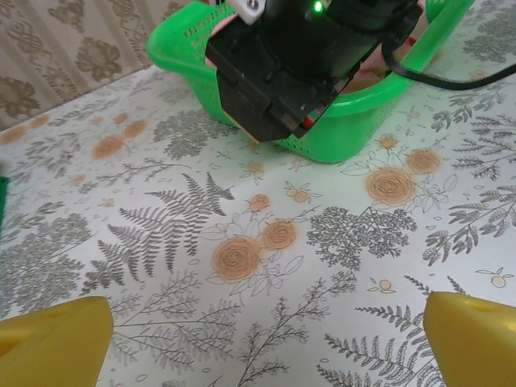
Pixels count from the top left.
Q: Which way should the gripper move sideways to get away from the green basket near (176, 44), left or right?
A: right
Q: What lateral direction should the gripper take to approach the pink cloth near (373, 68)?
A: right
